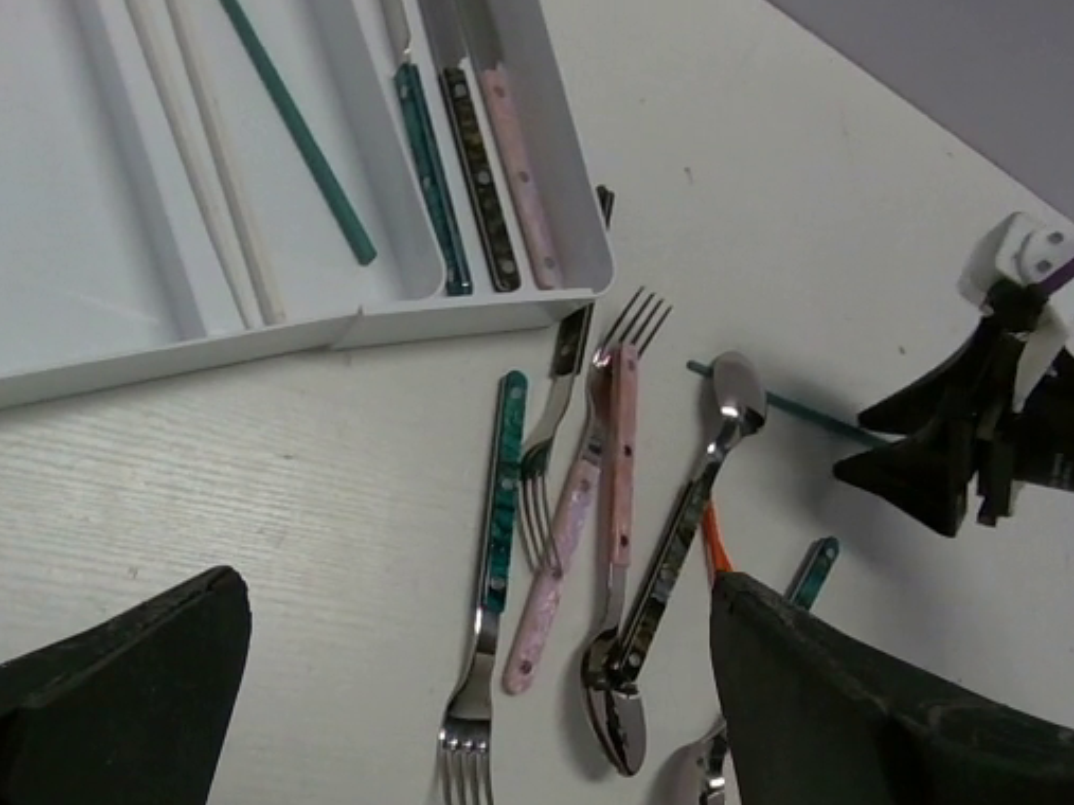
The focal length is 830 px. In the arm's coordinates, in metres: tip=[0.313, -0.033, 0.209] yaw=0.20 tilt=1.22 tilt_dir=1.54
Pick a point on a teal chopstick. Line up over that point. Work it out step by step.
Teal chopstick: pixel (293, 117)
Going straight down, the gripper lands at: (217, 655)
Error right in the picture ~ 0.005 m
Error up in the picture ~ 0.228 m
Picture right, in the arm's axes = (cos(yaw), sin(yaw)) = (cos(0.20), sin(0.20)) = (0.980, 0.199)
Picture up, in the arm's axes = (-sin(yaw), cos(yaw)) = (-0.199, 0.980)
Move = error right * picture right + error up * picture up = 0.005 * (0.980, 0.199) + 0.228 * (-0.199, 0.980) = (-0.040, 0.224) m
Goal = tip + move = (0.313, -0.033) + (-0.040, 0.224) = (0.273, 0.191) m
Distance to move = sqrt((-0.040)**2 + 0.224**2) = 0.228 m
Lined up to begin with (within 0.02 m)? 0.228 >= 0.02, so no
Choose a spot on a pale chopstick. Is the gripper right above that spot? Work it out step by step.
Pale chopstick: pixel (212, 121)
Going straight down, the gripper lands at: (217, 655)
Error right in the picture ~ -0.027 m
Error up in the picture ~ 0.217 m
Picture right, in the arm's axes = (cos(yaw), sin(yaw)) = (cos(0.20), sin(0.20)) = (0.980, 0.199)
Picture up, in the arm's axes = (-sin(yaw), cos(yaw)) = (-0.199, 0.980)
Move = error right * picture right + error up * picture up = -0.027 * (0.980, 0.199) + 0.217 * (-0.199, 0.980) = (-0.070, 0.207) m
Goal = tip + move = (0.313, -0.033) + (-0.070, 0.207) = (0.243, 0.174) m
Distance to move = sqrt((-0.070)**2 + 0.207**2) = 0.219 m
Lined up (within 0.02 m)? 0.219 >= 0.02, so no
